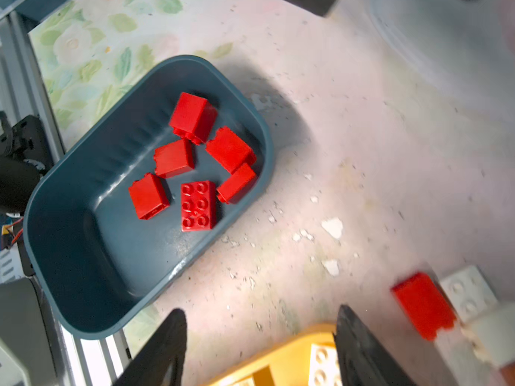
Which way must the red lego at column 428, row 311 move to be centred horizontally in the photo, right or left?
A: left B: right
A

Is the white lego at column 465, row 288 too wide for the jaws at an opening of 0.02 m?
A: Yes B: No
A

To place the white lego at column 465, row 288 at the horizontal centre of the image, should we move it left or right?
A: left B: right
A

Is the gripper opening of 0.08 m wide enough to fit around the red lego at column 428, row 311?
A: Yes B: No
A

